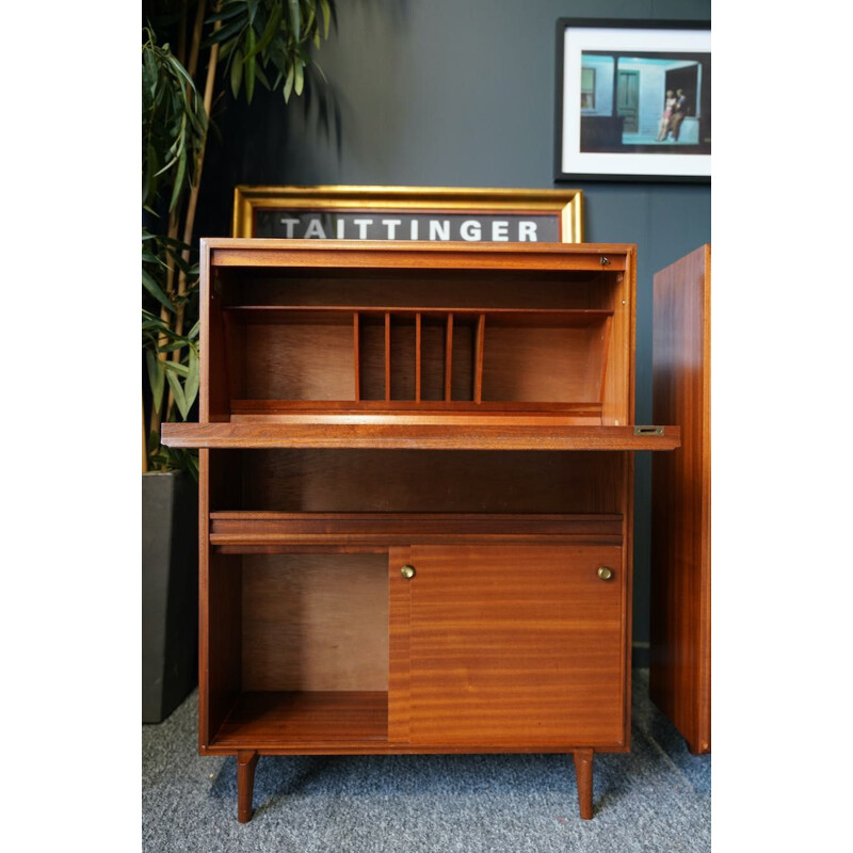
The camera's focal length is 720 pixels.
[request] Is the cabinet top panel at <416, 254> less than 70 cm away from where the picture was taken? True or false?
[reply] false
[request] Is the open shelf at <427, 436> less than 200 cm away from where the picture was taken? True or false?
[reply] true
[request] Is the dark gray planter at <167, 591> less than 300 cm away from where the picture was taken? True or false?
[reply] true
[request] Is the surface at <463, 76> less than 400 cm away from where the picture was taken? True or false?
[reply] true
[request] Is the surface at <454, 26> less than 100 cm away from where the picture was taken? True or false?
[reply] false
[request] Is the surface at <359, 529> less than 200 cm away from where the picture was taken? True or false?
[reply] true
